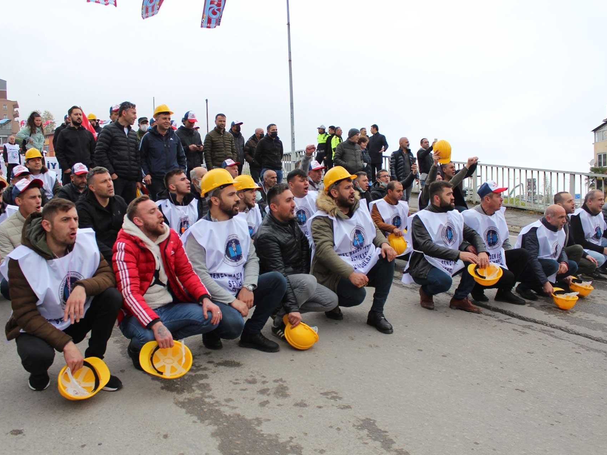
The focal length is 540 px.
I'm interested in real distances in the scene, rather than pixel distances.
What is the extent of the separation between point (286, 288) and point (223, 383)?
3.37 feet

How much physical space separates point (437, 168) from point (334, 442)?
5.77 m

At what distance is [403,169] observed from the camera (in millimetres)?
13535

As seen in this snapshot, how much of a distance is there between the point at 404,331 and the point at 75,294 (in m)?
3.06

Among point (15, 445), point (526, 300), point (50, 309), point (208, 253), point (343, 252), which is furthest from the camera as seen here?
point (526, 300)

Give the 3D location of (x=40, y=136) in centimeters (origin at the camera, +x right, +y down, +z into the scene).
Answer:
(-541, -188, 1102)

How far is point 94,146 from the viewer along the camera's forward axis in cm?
935

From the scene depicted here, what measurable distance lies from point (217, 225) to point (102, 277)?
113 centimetres

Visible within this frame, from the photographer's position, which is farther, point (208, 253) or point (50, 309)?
point (208, 253)

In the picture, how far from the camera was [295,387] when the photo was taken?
12.5 feet

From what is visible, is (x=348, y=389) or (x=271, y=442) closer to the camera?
(x=271, y=442)

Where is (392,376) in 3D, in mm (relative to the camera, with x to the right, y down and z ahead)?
(663, 1114, 4059)

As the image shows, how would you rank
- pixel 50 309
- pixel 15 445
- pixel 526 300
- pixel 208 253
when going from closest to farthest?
pixel 15 445
pixel 50 309
pixel 208 253
pixel 526 300

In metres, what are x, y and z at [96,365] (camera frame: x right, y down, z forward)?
(-1.37, 0.91, 3.56)

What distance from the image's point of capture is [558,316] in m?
5.94

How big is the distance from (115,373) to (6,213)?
3.16 meters

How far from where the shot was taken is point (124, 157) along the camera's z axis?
7967 millimetres

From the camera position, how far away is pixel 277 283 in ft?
14.9

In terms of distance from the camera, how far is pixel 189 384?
3873 millimetres

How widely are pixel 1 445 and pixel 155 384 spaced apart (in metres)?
1.08

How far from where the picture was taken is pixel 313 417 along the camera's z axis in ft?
11.0

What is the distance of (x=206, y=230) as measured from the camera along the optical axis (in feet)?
14.9

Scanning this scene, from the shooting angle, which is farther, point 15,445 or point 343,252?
point 343,252
